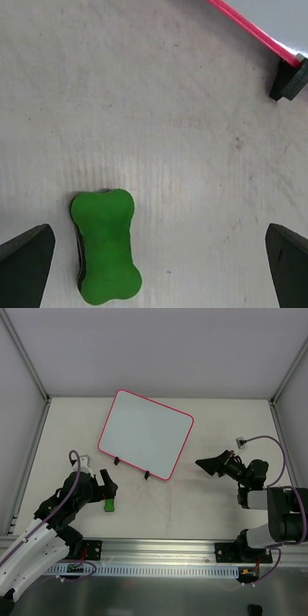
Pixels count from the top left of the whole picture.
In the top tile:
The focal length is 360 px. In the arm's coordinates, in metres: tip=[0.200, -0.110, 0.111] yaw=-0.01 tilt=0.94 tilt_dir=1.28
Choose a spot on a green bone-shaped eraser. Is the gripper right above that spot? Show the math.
Green bone-shaped eraser: at (106, 247)
Where the gripper would land: (111, 218)
Error right in the picture ≈ -0.004 m
Error up in the picture ≈ -0.018 m
Picture right, in the arm's axes = (cos(yaw), sin(yaw)) = (cos(-0.01), sin(-0.01)) = (1.000, -0.010)
Picture up, in the arm's axes = (-sin(yaw), cos(yaw)) = (0.010, 1.000)
Move = error right × picture right + error up × picture up = -0.004 × (1.000, -0.010) + (-0.018) × (0.010, 1.000) = (-0.004, -0.018) m
New position = tip + move = (0.200, -0.110) + (-0.004, -0.018) = (0.196, -0.128) m
Distance to move = √((-0.004)² + (-0.018)²) = 0.018 m
Lined up (within 0.02 m)? 0.018 < 0.02, so yes
